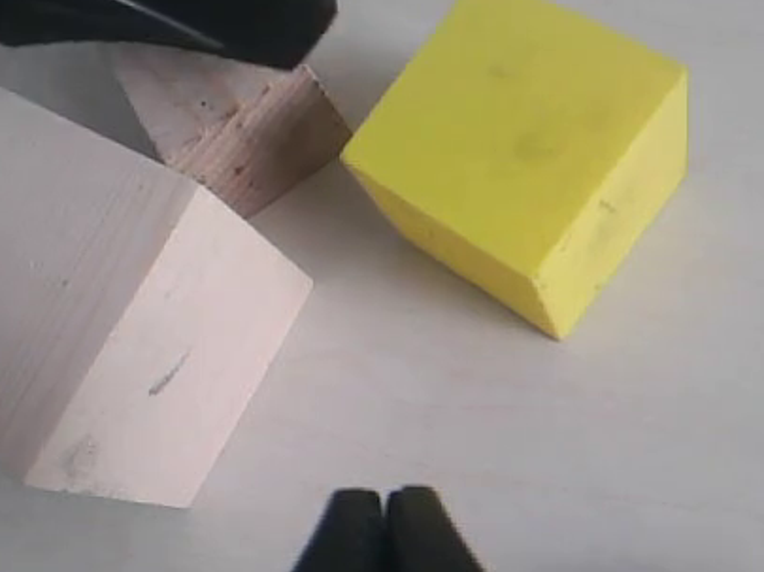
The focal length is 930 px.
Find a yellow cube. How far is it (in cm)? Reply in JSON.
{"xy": [519, 151], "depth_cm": 21.7}
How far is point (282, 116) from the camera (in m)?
0.272
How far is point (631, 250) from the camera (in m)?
0.265
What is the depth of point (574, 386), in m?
0.259
